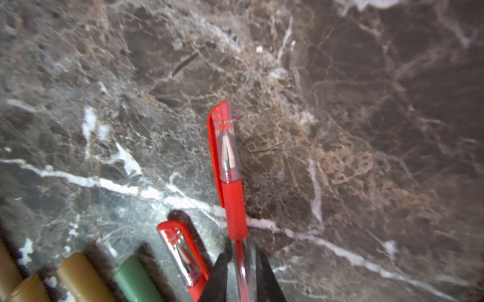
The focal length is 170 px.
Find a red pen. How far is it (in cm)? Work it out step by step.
Location: (175, 236)
Endpoints: (176, 263), (198, 252)
Size in pixels = √((198 - 176)² + (263 - 252)²) = 25 px
Physical size ≈ 1.3 cm
Depth = focal length · physical size / size in pixels = 170 · 1.3 / 25 = 8.8 cm
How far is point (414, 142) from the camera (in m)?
0.09
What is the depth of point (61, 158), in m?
0.10
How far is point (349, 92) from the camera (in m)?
0.08
